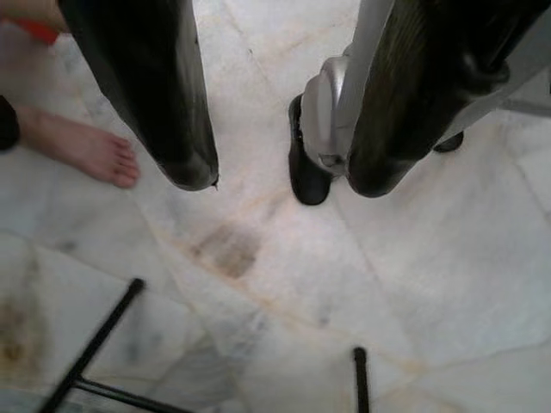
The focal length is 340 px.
- Give me the depth of point (502, 298). Report lengths in mm. Number only.
= 601
- closer to camera: point (362, 217) or point (468, 94)?
= point (468, 94)
- How far is point (211, 340) from where the picture was taken, in mm? Number only.
= 607
- Is the camera more than 300 millimetres away from point (244, 138)? Reply YES or NO.
= YES
- How far away does point (225, 50) sit from the point where this was shot, in mm? Number only.
= 607
- I need the actual distance from point (499, 196) to point (225, 50), not the on-screen one. Report lengths in mm. Number only.
= 546
- i need the depth for point (499, 196)
Report lengths in mm. Number only.
= 605
